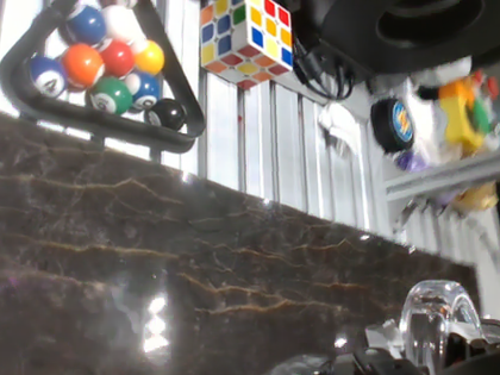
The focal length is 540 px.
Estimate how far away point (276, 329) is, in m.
0.45
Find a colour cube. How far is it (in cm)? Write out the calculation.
Position in the image: (247, 36)
Edges: (201, 44), (292, 44)
Apparent size = 292 - 201 = 91 px
Actual size ≈ 7.6 cm
Depth = focal length * actual size / apparent size = 540 * 7.6 / 91 = 45.1 cm
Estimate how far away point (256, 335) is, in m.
0.43
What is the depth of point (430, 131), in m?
0.78
